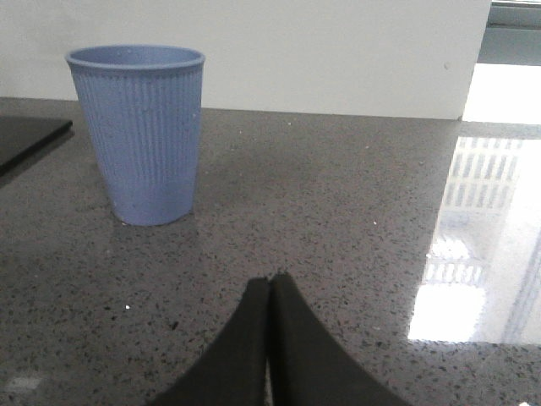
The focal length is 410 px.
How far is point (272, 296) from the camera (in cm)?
9.9
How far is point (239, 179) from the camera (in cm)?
35.9
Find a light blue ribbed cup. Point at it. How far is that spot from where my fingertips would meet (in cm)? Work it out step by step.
Where the fingertips would meet: at (276, 306), depth ~ 11.7 cm
Light blue ribbed cup: at (142, 132), depth ~ 24.3 cm
Forward = object depth - fingertip depth = 24.3 - 11.7 = 12.6 cm
Right of the fingertips ~ -7.8 cm
Down from the fingertips ~ -6.8 cm
Straight-line distance = sqrt(forward**2 + right**2 + down**2) = sqrt(12.6**2 + (-7.8)**2 + (-6.8)**2) = 16.3 cm
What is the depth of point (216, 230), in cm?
28.3
